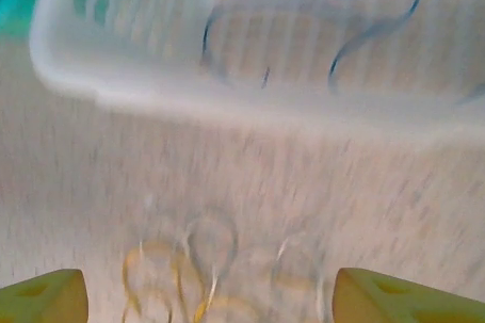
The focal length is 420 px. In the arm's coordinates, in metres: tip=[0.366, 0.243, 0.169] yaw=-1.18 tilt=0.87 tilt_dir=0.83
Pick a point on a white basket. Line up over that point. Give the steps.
White basket: at (366, 3)
Going straight down, the gripper lands at: (337, 276)
Offset right in the picture ~ 0.034 m
Offset up in the picture ~ 0.151 m
Picture right, in the arm's axes = (cos(yaw), sin(yaw)) = (cos(-1.18), sin(-1.18)) = (0.381, -0.925)
Picture up, in the arm's axes = (-sin(yaw), cos(yaw)) = (0.925, 0.381)
Move = offset right * picture right + offset up * picture up = 0.034 * (0.381, -0.925) + 0.151 * (0.925, 0.381) = (0.153, 0.026) m
New position = tip + move = (0.366, 0.243) + (0.153, 0.026) = (0.519, 0.269) m
Distance to move = sqrt(0.153**2 + 0.026**2) = 0.155 m
Lined up to begin with (within 0.02 m)? 0.155 >= 0.02, so no
